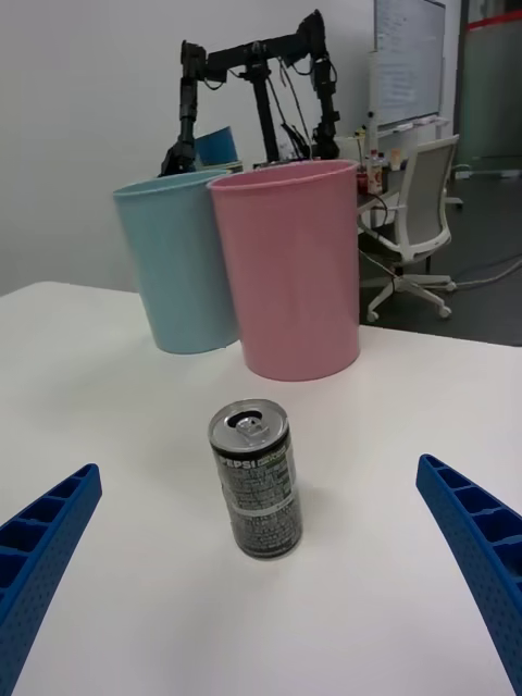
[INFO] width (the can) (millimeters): 49
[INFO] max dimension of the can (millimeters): 112
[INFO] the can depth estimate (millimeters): 263
